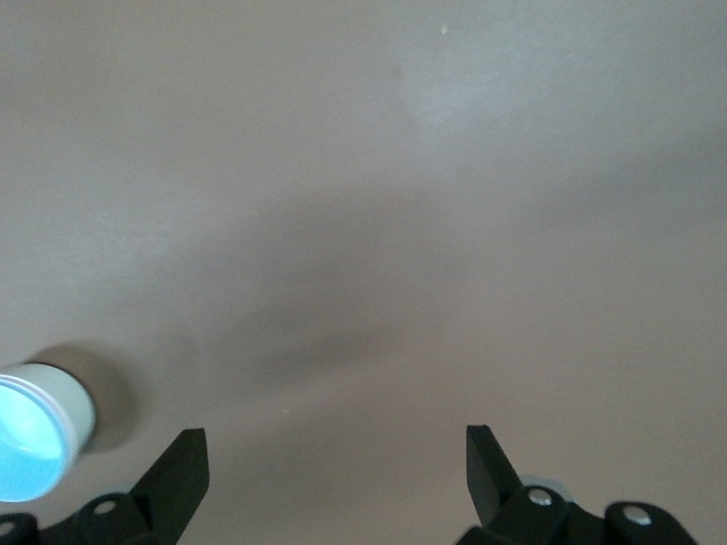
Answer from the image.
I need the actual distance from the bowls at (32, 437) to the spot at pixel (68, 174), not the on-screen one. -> about 24.3 centimeters
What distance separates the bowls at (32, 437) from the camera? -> about 40.0 centimeters
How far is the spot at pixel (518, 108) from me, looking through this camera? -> about 33.7 centimeters
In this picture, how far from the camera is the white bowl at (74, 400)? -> about 40.5 centimeters
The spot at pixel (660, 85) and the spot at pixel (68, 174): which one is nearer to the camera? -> the spot at pixel (660, 85)
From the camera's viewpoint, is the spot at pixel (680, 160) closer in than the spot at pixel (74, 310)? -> yes
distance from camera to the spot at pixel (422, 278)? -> about 38.0 centimeters
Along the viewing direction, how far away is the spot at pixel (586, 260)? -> about 36.5 centimeters
